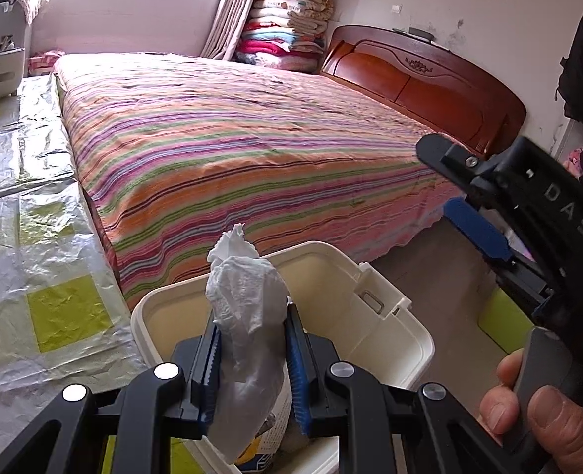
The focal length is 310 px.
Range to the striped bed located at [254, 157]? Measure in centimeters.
About 44.0 centimeters.
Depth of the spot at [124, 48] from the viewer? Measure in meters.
About 1.955 meters.
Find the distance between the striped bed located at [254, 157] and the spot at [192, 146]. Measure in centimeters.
About 9.4 centimeters.
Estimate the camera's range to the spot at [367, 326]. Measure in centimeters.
About 29.4 centimeters.
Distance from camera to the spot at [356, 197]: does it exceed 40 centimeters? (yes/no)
Yes.
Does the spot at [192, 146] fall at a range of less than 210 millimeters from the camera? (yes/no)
No.
